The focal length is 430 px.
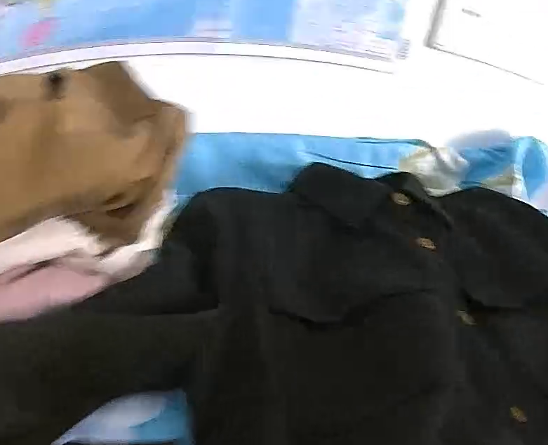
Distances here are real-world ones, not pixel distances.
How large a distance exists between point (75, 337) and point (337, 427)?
0.516ft

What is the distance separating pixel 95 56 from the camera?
42.4cm

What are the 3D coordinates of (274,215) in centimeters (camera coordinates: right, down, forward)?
(0.0, -0.6, 38.8)

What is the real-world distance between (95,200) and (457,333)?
256mm

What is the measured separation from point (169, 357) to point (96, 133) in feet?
0.489

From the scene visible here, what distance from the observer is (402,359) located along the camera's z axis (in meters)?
0.244

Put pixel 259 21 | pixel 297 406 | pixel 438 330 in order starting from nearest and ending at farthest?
pixel 297 406 < pixel 438 330 < pixel 259 21

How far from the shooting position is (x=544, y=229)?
412 mm

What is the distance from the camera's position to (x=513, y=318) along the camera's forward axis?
0.314m

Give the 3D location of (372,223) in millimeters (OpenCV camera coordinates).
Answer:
(87, 0, 385)

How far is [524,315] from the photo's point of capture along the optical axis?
318 mm

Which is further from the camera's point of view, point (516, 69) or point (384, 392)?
point (516, 69)

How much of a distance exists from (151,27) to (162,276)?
0.291m

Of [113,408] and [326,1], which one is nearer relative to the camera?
[113,408]

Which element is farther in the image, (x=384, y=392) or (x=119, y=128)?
(x=119, y=128)

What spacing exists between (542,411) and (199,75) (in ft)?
1.515

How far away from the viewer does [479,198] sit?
473mm

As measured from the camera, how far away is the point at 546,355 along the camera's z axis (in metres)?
0.274

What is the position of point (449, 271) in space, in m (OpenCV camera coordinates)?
(0.147, 0.038, 0.345)

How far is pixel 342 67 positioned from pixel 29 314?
425 mm

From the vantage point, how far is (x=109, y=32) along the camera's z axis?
416 mm

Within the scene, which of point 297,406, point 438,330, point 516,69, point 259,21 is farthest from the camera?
point 516,69

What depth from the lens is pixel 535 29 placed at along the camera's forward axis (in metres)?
0.518
